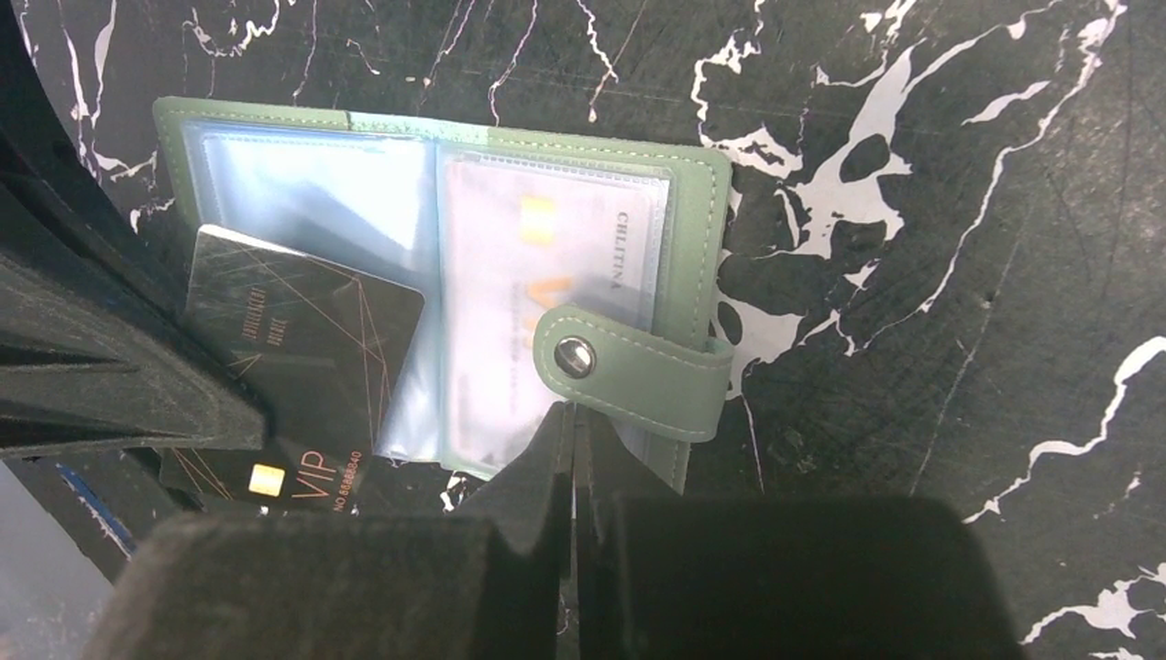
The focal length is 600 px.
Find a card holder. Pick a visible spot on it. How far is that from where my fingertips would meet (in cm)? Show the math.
Where the fingertips would meet: at (576, 412), depth ≈ 14.9 cm
Card holder: at (464, 209), depth ≈ 14.9 cm
Forward = object depth - fingertip depth = 14.9 - 14.9 = 0.0 cm
Right of the fingertips ≈ -2.8 cm
Down from the fingertips ≈ -5.1 cm
Straight-line distance = sqrt(forward^2 + right^2 + down^2) = sqrt(0.0^2 + (-2.8)^2 + (-5.1)^2) = 5.8 cm
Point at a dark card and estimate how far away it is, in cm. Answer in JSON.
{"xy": [301, 322], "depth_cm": 15.2}
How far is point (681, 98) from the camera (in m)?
0.124
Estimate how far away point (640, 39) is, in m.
0.125
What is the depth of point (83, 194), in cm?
14.1
